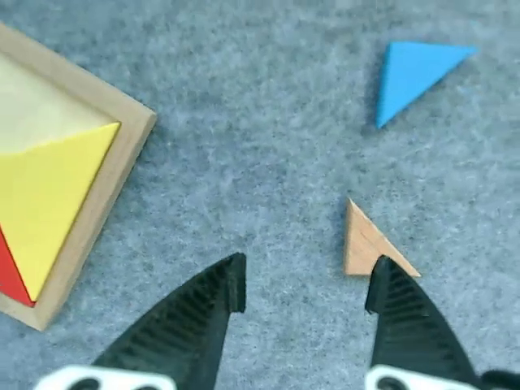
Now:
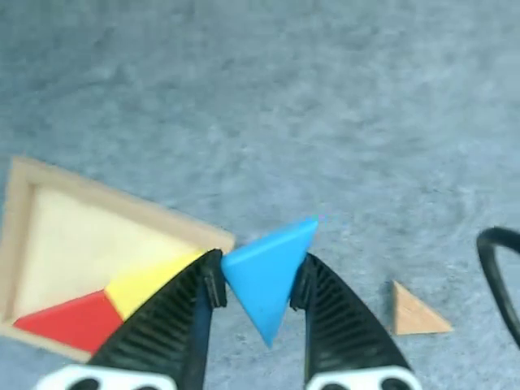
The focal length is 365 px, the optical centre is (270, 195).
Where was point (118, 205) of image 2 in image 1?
[14, 44]
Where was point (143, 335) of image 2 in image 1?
on the gripper
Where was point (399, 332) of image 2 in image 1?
[350, 271]
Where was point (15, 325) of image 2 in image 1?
out of view
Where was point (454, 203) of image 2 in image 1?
[430, 99]
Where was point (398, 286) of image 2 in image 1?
[354, 205]
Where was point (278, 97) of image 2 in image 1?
out of view
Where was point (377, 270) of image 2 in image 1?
[330, 184]
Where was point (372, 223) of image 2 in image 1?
[329, 115]
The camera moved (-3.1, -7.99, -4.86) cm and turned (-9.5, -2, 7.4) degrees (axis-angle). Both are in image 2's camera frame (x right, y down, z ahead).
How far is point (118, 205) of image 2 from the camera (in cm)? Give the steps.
In image 1: (14, 44)
Lens distortion: small
Without the rotation = (14, 44) rotated by (9.5, 2, -7.4) degrees = (-9, 9)
Parallax in y = 9 - 205 = -196 px
Pixels from centre = 9 - 195 = -186 px
Depth = (focal length * move down - pixels from centre * move ahead) / parallax = (365 * (-7.99) - (-186) * (-4.86)) / (-196) = (-2916.35 - 903.96) / (-196) = -3820.31 / (-196) = 19.5 cm
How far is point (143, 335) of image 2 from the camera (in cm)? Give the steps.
In image 1: it moves with the camera, so can't triangulate
Depth ≈ 8.5 cm
